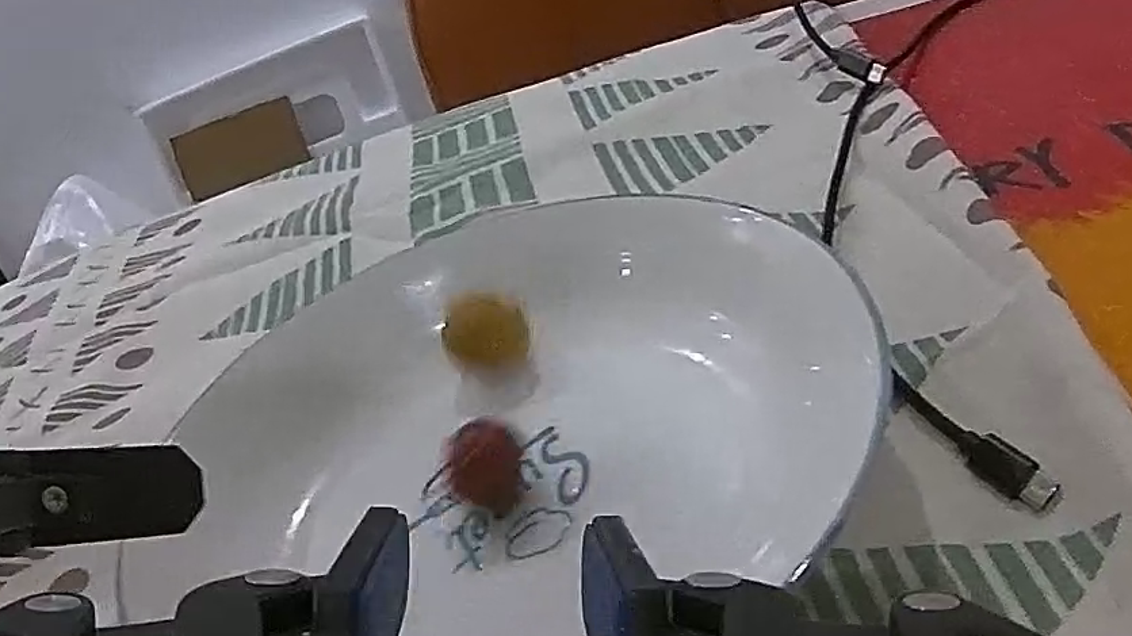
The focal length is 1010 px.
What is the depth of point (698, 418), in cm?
26.7
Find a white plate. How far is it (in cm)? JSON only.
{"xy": [706, 398], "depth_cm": 26.9}
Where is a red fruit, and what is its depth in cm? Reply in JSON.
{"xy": [480, 452], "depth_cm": 27.3}
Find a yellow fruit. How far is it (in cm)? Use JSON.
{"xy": [488, 330], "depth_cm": 31.2}
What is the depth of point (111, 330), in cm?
46.4
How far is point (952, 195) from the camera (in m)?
0.297
